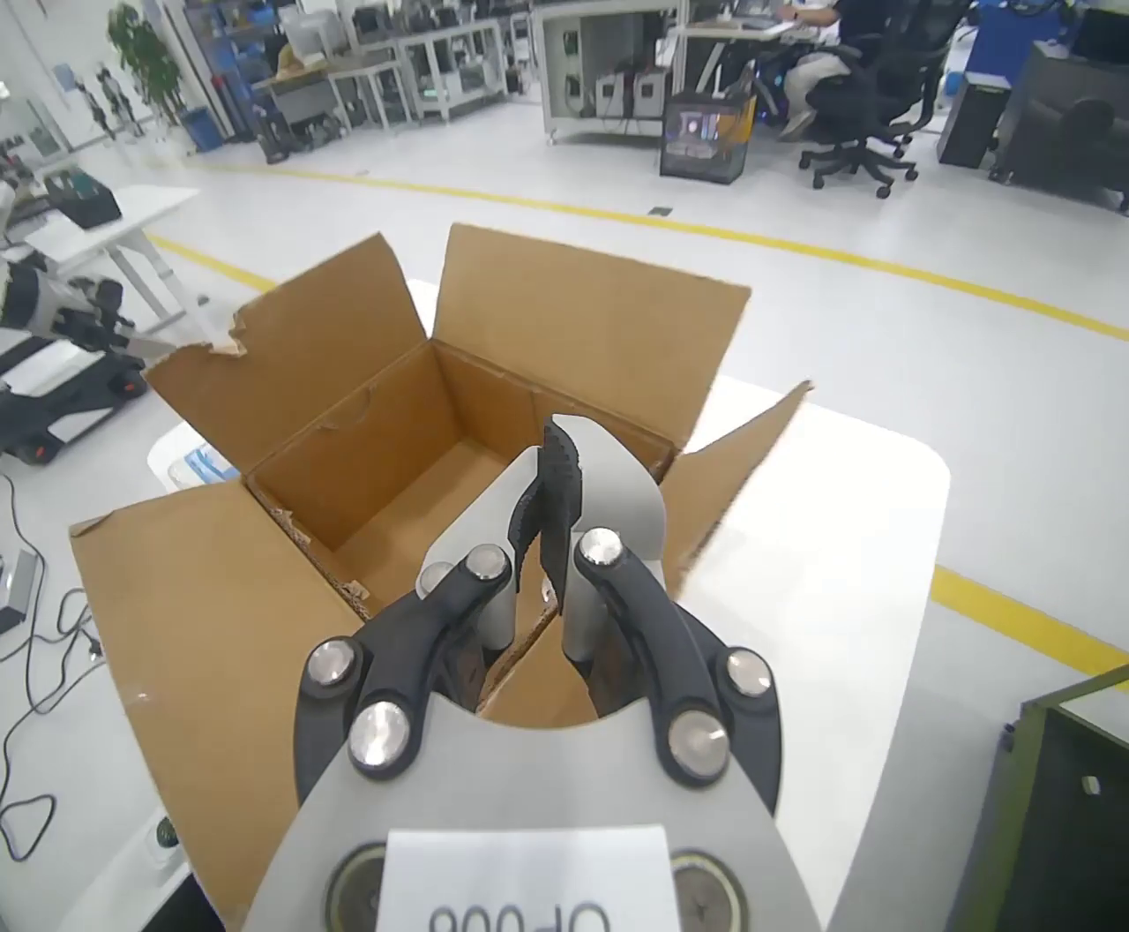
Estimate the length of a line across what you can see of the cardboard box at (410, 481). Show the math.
Actual span ~ 42.6 cm
Opposite edges: (123, 703), (682, 272)
Span in pixels = sqrt((682 - 123)**2 + (703 - 272)**2) = 706 px
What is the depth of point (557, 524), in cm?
11.2
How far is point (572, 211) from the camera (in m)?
2.460
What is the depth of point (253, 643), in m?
0.244
